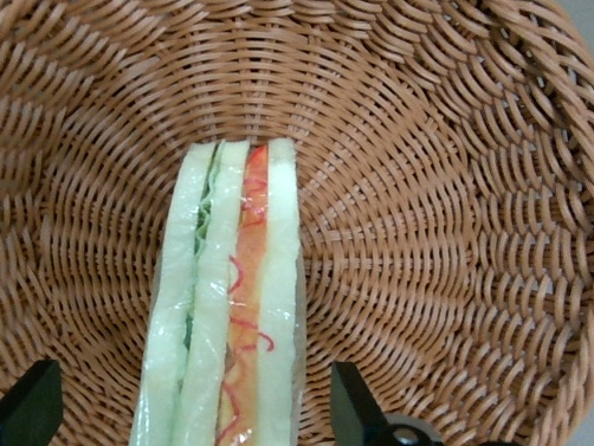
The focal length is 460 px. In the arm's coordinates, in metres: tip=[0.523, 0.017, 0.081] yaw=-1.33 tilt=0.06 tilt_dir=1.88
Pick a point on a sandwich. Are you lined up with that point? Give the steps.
Sandwich: at (225, 322)
Going straight down, the gripper lands at: (199, 368)
Gap right in the image ≈ 0.010 m
Gap up in the image ≈ 0.020 m
Image right, in the arm's axes = (cos(yaw), sin(yaw)) = (cos(-1.33), sin(-1.33)) = (0.238, -0.971)
Image up, in the arm's axes = (-sin(yaw), cos(yaw)) = (0.971, 0.238)
Move = gap right · image right + gap up · image up = 0.010 · (0.238, -0.971) + 0.020 · (0.971, 0.238) = (0.022, -0.005) m
Target = tip + move = (0.523, 0.017) + (0.022, -0.005) = (0.545, 0.012) m
Length of the move = √(0.022² + (-0.005)²) = 0.023 m
Lined up (within 0.02 m)? 0.023 ≥ 0.02, so no
